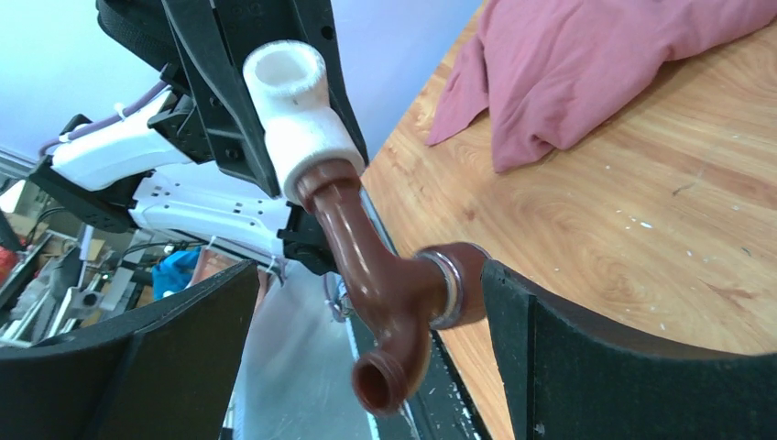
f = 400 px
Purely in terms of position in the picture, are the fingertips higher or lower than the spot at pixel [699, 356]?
higher
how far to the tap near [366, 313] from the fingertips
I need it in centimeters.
1.9 cm
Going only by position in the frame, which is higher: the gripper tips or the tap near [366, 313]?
the gripper tips
